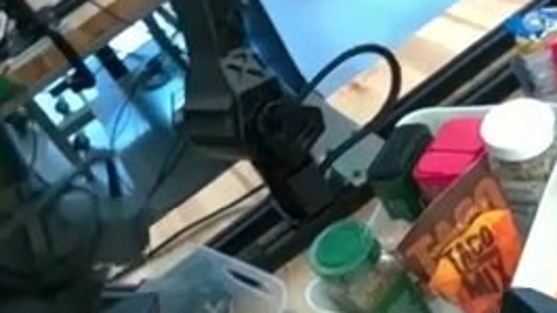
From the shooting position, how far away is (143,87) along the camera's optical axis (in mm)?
3089

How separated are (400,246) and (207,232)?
0.335 m

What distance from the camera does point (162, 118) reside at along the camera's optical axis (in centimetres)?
282.2

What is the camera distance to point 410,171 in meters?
0.494

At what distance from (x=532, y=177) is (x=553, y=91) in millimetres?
107

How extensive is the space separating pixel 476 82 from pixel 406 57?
0.135m

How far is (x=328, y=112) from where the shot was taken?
719 mm

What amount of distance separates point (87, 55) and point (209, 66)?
105.0 centimetres

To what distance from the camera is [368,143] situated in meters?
0.641

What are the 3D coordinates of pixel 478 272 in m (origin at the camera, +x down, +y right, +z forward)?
(0.072, 0.123, 0.419)

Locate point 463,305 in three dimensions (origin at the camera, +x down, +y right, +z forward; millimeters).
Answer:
(94, 116, 423)

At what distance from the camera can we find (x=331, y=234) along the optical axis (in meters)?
0.441

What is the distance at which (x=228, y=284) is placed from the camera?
57.0cm

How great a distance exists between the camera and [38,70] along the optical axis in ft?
4.815

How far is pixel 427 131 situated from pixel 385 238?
9.2 centimetres

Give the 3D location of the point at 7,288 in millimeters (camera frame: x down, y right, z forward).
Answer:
(79, -162, 403)

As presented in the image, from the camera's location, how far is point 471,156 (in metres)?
0.463

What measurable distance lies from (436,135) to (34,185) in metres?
0.281
